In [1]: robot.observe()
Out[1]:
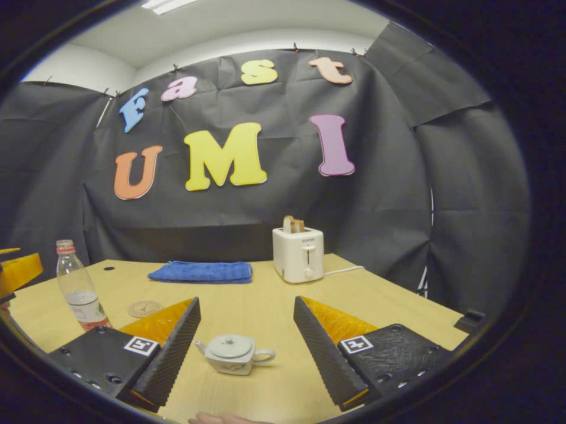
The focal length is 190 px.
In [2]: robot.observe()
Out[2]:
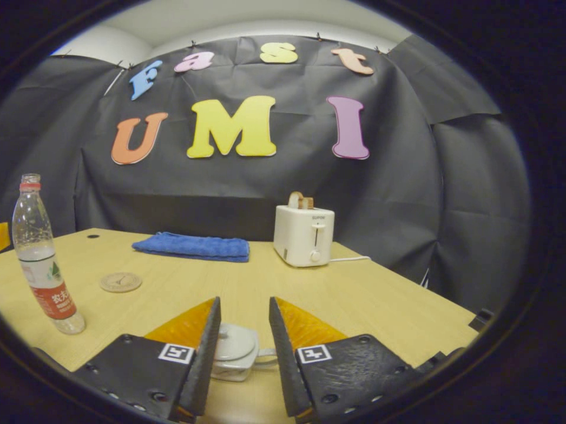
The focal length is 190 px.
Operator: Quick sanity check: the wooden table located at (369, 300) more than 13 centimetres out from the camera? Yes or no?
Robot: yes
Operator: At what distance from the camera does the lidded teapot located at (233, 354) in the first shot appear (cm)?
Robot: ~16.2 centimetres
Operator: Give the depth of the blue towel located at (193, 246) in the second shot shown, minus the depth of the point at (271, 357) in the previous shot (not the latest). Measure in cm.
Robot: 32.4 centimetres
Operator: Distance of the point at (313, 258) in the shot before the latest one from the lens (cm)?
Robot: ~56.4 centimetres
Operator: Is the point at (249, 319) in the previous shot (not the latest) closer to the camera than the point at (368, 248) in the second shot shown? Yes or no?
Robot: yes
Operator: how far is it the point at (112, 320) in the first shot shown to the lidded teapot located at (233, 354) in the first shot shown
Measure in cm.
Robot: ~32.1 centimetres
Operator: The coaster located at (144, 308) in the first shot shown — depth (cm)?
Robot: ~31.7 centimetres
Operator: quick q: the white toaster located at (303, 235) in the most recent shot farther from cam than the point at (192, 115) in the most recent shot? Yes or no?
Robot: no
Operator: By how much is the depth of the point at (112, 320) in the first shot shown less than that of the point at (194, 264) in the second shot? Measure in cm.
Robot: 21.6 centimetres
